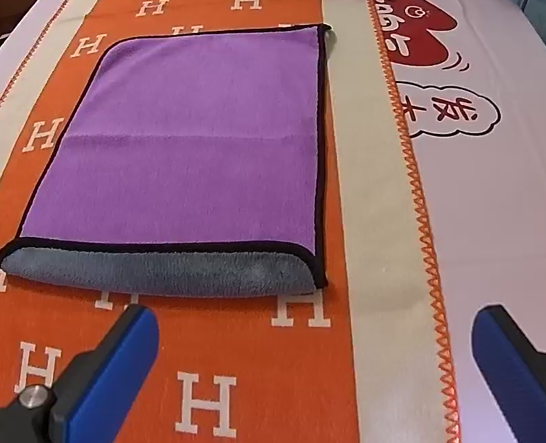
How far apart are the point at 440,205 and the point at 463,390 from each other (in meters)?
0.17

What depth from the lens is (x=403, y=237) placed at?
34.1 centimetres

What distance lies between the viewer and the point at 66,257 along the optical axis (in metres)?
0.32

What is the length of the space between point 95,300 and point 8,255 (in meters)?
0.10

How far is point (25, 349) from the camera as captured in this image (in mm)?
307

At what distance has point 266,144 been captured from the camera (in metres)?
0.40

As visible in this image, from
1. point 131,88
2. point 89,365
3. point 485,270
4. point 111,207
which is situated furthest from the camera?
point 131,88

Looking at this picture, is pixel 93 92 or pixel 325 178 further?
pixel 93 92

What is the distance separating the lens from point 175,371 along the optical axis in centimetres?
29.6

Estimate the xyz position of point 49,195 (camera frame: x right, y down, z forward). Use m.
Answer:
(-0.227, -0.022, 0.384)

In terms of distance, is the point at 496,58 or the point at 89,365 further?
the point at 496,58

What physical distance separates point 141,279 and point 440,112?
0.34 meters

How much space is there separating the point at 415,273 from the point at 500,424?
0.14 m

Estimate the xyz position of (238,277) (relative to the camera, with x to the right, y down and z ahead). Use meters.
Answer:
(-0.026, 0.042, 0.312)

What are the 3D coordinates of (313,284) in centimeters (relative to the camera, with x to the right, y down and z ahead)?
(2.9, 4.7, 30.9)

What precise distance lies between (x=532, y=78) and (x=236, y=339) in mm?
470

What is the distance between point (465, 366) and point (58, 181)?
1.344 ft

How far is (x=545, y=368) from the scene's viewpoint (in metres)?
0.07

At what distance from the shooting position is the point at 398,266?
0.33m

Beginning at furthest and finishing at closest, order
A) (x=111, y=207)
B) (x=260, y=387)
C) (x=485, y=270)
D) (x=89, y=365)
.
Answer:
(x=111, y=207) → (x=485, y=270) → (x=260, y=387) → (x=89, y=365)

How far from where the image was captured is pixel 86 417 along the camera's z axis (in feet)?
0.25

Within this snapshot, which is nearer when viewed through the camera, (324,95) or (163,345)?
(163,345)

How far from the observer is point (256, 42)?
485 millimetres
